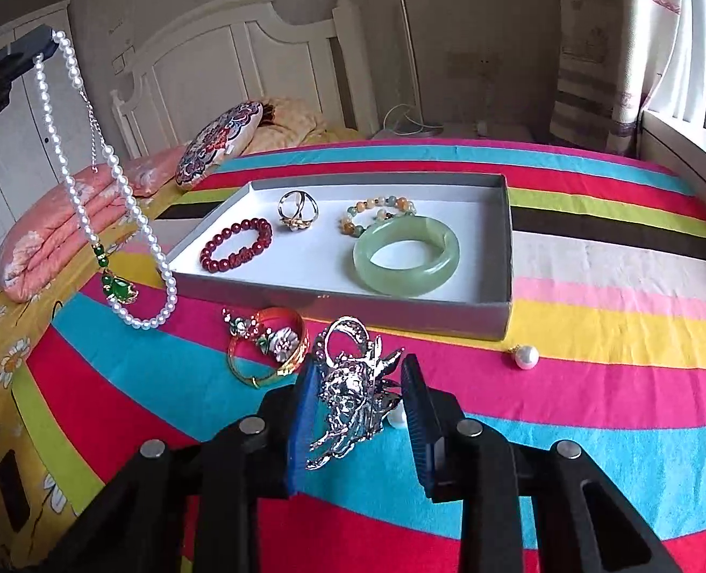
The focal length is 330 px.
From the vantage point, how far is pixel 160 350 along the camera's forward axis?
9.21 inches

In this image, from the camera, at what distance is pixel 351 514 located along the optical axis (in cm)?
12.8

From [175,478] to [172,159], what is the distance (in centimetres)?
154.2

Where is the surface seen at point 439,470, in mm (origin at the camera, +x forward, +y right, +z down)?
(68, 20, 44)

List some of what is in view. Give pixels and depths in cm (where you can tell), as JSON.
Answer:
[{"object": "silver ornament", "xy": [355, 401], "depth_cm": 11.6}, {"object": "grey box", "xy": [506, 262], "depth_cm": 19.7}, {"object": "red bead bracelet", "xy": [236, 246]}, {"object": "striped cloth", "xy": [599, 444], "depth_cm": 11.9}, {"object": "ring", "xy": [298, 211]}, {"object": "headboard", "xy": [250, 63], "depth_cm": 105.2}]

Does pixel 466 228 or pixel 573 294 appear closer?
pixel 573 294

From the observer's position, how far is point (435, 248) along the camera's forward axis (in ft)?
0.83

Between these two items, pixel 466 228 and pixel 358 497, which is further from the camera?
pixel 466 228

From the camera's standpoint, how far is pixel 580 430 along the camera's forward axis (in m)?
0.13

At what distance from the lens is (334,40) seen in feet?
2.99

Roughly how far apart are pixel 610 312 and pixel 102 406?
387 mm

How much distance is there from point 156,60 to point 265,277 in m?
1.65

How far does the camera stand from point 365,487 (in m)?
0.14

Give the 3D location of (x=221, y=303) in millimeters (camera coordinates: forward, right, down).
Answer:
(263, -111, 15)

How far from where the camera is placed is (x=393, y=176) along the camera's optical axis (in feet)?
1.04

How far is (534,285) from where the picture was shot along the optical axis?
0.689 ft

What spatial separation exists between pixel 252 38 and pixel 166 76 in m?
0.57

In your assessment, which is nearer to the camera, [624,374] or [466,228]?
[624,374]
